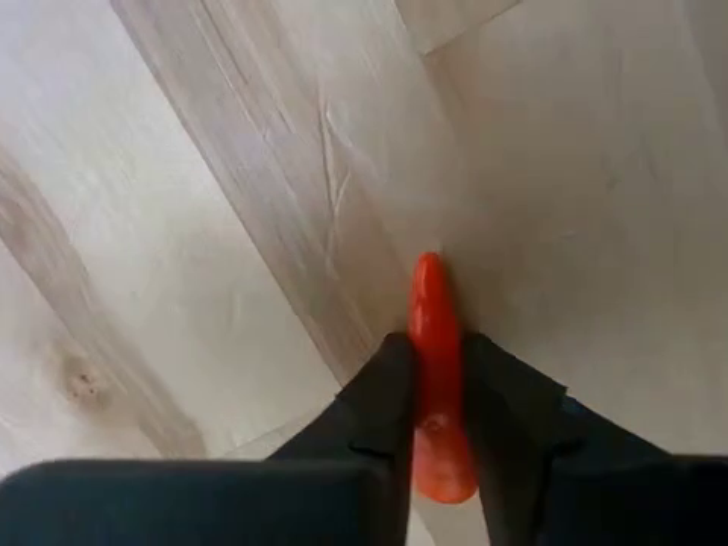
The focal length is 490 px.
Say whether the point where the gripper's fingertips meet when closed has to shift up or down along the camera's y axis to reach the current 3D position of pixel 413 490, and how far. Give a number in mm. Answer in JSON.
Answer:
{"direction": "down", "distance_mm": 31}

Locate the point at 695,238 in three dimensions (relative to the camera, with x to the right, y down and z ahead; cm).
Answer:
(6.8, -0.7, 9.7)

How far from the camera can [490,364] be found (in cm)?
8.6

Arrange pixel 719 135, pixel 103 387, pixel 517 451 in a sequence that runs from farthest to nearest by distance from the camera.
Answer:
1. pixel 103 387
2. pixel 719 135
3. pixel 517 451

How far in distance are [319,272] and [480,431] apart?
0.145 ft

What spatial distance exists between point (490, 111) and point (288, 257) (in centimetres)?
4.9

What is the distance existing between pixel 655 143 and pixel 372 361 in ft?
0.23

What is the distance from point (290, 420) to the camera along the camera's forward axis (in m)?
0.11

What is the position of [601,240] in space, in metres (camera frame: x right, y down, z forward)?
(0.048, -0.007, 0.098)

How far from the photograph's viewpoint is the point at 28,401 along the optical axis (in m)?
0.11

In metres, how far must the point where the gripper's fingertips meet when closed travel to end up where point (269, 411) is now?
0.04

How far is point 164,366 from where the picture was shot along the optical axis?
0.11 metres

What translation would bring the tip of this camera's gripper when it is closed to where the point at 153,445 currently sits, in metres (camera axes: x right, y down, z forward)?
(-0.064, 0.020, 0.006)

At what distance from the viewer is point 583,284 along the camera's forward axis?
0.329 feet

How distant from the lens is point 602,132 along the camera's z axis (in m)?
0.09

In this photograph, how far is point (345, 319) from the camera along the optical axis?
4.12 inches

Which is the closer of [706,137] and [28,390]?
[706,137]

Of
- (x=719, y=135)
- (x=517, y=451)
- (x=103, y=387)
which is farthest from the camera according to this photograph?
(x=103, y=387)

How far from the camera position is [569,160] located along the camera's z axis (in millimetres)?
94

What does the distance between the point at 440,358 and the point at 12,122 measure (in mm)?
95

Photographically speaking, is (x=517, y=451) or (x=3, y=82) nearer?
(x=517, y=451)

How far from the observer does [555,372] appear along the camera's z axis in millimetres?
106

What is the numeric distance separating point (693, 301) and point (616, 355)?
2.0 centimetres

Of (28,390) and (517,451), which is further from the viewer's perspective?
(28,390)

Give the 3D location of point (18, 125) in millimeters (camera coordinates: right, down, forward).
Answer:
(-66, -28, 97)

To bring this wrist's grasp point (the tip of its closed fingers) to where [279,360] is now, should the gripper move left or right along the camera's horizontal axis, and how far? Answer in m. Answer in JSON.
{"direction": "left", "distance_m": 0.033}
